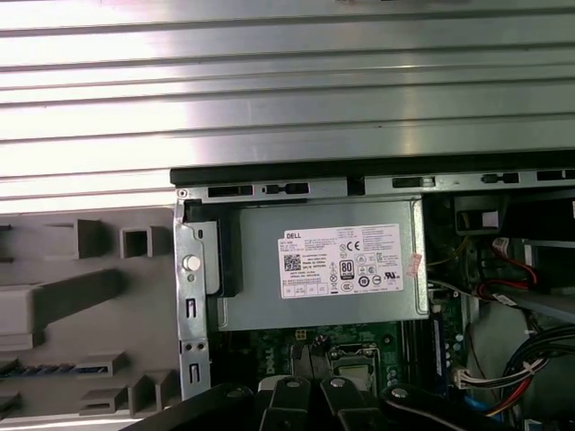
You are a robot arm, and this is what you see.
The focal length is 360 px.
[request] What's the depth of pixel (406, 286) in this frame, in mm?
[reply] 225
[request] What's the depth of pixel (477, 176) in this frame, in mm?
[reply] 218
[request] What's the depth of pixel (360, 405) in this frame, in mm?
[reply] 94
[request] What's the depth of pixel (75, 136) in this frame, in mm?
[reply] 381
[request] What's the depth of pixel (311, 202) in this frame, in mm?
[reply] 222
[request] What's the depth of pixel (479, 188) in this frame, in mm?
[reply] 218
